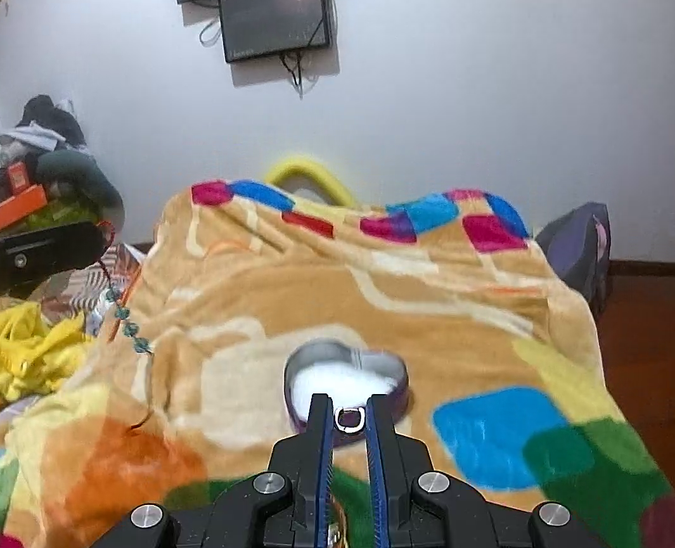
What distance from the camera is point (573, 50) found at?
1094mm

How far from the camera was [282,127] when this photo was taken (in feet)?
4.700

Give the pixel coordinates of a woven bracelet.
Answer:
(337, 538)

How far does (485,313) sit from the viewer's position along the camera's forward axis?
0.436 meters

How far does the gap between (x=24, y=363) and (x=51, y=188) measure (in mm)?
1197

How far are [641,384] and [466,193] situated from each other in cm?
87.0

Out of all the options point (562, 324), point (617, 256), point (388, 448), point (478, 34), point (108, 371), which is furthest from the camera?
point (617, 256)

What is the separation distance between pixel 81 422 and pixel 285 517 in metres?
0.279

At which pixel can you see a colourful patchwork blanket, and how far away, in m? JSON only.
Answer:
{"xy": [260, 298], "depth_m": 0.432}

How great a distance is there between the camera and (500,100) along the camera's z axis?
1257mm

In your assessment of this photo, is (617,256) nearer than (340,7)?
No

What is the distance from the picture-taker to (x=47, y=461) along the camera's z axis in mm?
204

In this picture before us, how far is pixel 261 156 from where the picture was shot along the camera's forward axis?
4.910 ft

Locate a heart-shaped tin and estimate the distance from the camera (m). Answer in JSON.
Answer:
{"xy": [399, 383], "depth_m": 0.283}

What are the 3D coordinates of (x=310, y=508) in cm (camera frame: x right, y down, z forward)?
(-0.6, 4.8, 7.0)

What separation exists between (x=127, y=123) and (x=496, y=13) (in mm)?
1555

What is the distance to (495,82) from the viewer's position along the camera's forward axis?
122.8 cm

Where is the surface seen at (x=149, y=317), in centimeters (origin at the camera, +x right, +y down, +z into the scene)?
(-31.1, 6.6, 59.2)

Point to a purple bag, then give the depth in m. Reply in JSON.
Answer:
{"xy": [577, 253], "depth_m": 1.194}

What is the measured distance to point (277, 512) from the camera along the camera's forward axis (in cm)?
6.9

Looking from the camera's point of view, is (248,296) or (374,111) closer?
(248,296)
